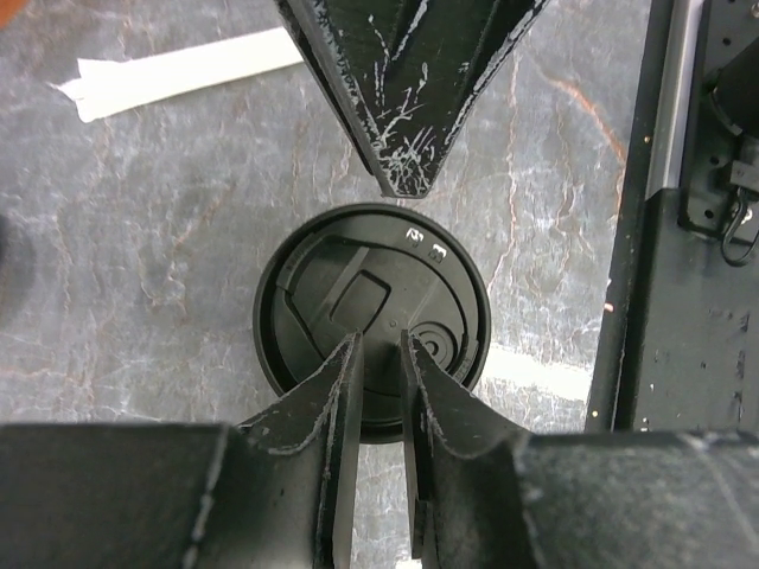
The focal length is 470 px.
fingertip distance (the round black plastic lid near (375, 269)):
3 cm.
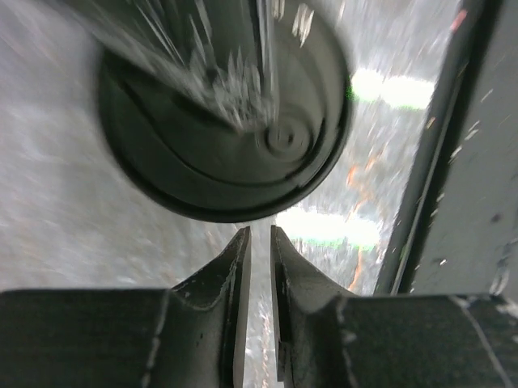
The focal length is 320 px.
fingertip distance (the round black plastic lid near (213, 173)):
6 cm.
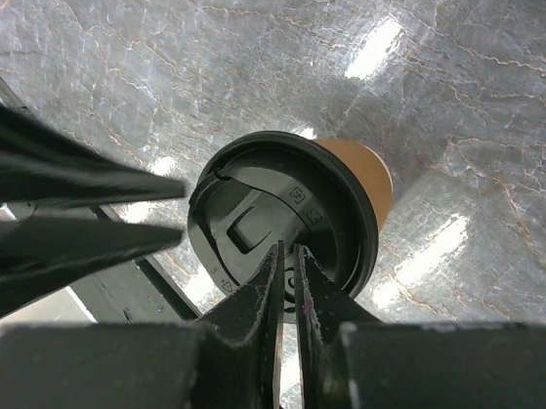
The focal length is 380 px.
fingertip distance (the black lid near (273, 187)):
3 cm.
